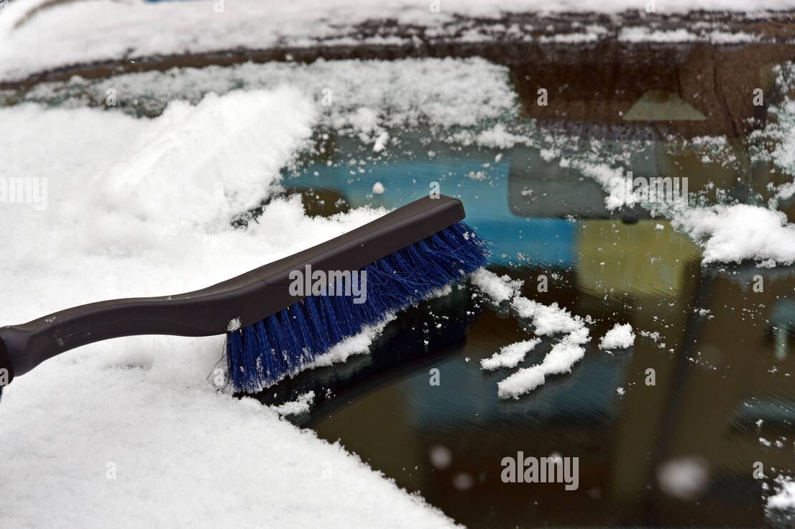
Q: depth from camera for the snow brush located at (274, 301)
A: 933 mm
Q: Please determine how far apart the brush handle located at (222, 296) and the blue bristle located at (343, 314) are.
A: 101 mm
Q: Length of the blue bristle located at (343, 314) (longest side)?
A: 226 mm
